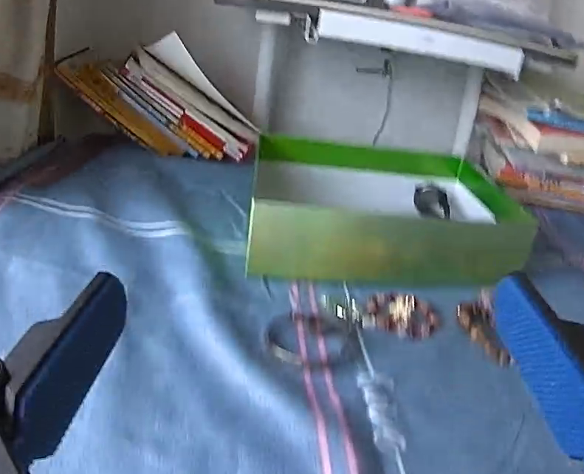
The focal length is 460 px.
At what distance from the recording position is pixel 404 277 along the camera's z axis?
0.409 meters

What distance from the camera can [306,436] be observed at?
0.831 ft

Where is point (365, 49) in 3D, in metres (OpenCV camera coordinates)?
(0.124, -0.309, 0.703)

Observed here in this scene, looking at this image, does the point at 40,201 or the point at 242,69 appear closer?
the point at 40,201

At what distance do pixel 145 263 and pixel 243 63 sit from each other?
447 mm

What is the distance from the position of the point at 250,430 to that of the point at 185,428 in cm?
3.8

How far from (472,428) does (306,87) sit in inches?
24.08

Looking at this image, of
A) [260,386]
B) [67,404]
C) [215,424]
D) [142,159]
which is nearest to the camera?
[67,404]

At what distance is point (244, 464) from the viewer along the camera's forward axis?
232mm

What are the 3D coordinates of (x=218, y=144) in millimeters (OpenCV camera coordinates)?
(-103, -127, 616)

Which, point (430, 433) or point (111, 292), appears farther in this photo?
point (430, 433)

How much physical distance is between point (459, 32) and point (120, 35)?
543 mm

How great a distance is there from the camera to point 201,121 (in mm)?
600

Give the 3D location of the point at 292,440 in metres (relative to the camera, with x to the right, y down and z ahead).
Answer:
(-0.001, 0.121, 0.250)

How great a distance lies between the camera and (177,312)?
340 mm

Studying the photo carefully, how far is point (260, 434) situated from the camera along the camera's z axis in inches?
9.91

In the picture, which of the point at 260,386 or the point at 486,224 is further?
the point at 486,224

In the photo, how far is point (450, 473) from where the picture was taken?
0.234m

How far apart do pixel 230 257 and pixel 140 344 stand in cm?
14.3

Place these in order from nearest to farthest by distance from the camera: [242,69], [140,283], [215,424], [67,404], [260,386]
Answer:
[67,404]
[215,424]
[260,386]
[140,283]
[242,69]

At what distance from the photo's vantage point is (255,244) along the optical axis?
38.4 centimetres

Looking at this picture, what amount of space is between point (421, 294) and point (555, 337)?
1.094 feet

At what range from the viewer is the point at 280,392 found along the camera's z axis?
285mm
